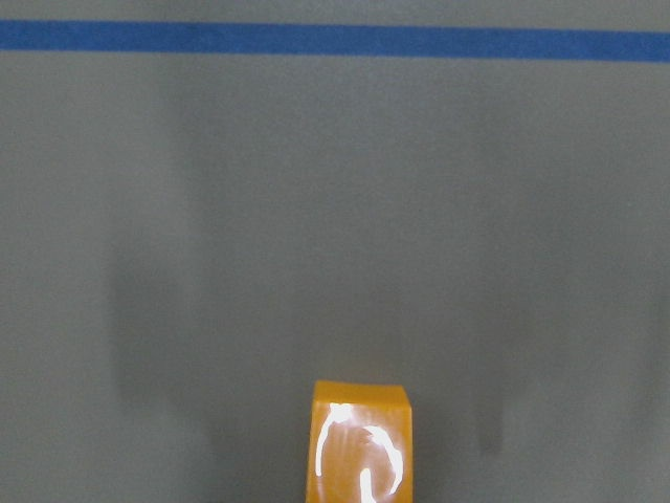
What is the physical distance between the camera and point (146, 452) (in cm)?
17.0

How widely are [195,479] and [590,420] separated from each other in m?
0.14

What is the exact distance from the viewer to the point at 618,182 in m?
0.17

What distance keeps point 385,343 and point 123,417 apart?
0.10 m

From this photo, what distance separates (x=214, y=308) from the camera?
0.548 feet

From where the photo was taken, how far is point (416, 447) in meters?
0.17

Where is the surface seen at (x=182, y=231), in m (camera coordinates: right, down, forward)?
(-0.052, -0.006, 0.165)

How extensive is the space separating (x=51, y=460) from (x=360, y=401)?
0.11m

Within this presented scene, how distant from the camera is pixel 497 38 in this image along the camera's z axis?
16.2cm

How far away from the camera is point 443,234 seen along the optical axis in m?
0.17

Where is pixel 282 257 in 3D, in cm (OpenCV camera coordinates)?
(-1.9, 0.3, 16.6)

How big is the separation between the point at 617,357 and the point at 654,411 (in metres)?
0.02

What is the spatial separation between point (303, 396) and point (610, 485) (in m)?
0.11

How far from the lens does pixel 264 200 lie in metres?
0.17

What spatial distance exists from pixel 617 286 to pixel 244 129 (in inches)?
5.47

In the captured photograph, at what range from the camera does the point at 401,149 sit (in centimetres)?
16.4

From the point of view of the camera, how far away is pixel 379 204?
0.542 ft

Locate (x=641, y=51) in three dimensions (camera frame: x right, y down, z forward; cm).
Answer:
(10.3, -6.7, 16.2)
